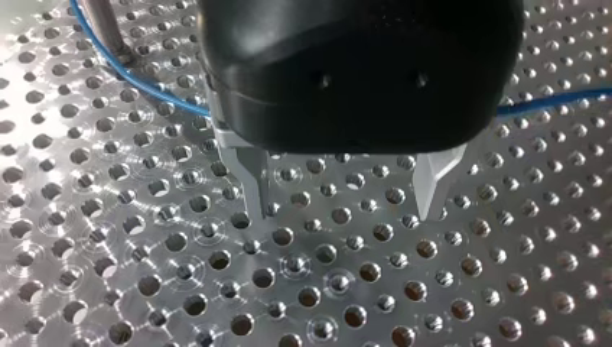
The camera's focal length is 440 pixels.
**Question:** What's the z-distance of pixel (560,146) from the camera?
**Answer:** 229 millimetres

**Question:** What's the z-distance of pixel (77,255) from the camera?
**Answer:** 180 millimetres

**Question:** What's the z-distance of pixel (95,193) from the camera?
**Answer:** 194 millimetres

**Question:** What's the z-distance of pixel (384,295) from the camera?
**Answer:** 182 millimetres

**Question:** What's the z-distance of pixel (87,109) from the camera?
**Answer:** 216 millimetres

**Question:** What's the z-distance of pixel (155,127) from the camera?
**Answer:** 214 millimetres

